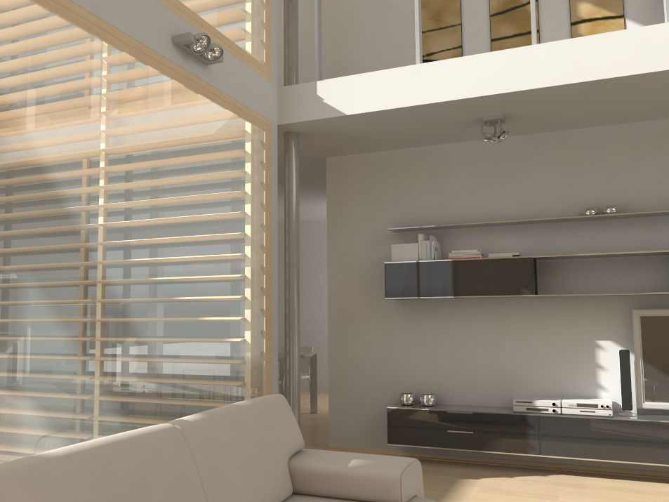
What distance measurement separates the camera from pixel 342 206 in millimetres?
5782

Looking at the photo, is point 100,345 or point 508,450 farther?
point 508,450

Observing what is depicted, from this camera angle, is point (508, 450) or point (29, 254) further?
point (508, 450)

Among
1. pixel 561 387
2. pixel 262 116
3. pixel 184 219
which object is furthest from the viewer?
pixel 561 387

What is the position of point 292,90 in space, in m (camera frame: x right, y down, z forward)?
(-0.33, -1.25, 4.84)

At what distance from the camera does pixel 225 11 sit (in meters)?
4.22

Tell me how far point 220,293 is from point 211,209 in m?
0.54

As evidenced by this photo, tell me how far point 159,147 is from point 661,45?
10.2ft

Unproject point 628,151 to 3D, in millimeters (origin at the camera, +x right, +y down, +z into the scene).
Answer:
(2302, -780, 4916)

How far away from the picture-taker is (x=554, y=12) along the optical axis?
17.1 feet

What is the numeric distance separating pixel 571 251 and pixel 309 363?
4053 millimetres

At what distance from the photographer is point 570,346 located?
16.2 feet

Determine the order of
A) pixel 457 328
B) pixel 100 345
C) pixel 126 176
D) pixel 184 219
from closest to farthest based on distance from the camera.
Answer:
pixel 100 345 → pixel 126 176 → pixel 184 219 → pixel 457 328

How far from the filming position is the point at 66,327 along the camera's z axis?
2786mm

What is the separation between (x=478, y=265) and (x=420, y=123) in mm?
1209

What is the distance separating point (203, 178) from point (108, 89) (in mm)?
890

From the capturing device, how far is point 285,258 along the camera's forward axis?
4.95 meters

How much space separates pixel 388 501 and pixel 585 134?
362 cm

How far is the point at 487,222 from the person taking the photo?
508cm

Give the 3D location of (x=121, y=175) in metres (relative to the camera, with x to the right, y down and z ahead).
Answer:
(-1.09, -0.39, 3.17)

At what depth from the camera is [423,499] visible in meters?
2.72

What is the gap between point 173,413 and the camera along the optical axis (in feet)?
11.4

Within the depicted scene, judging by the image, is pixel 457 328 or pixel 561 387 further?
pixel 457 328
